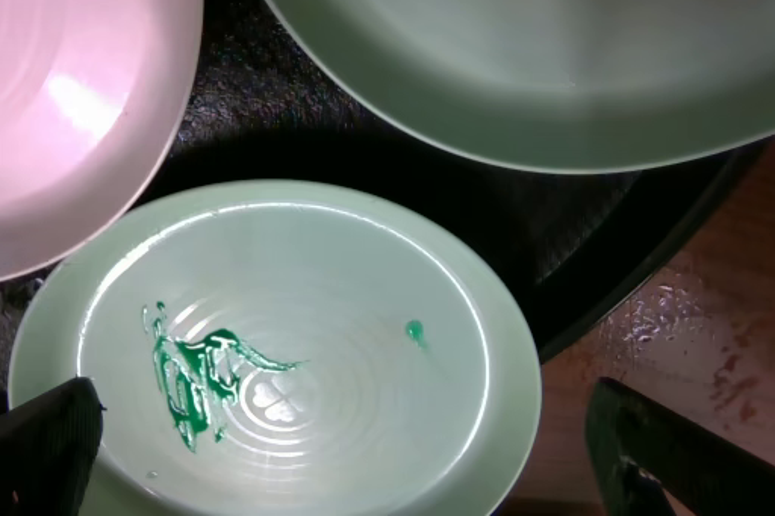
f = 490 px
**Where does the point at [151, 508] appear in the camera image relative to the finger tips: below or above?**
Below

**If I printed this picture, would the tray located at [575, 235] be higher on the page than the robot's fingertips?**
Yes

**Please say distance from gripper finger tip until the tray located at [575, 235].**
13.2 centimeters

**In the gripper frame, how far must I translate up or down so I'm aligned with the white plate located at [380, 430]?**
Down by 8.3 centimeters

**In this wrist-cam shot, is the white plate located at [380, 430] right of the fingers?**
Yes

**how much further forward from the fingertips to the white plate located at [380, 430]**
8.0 centimeters

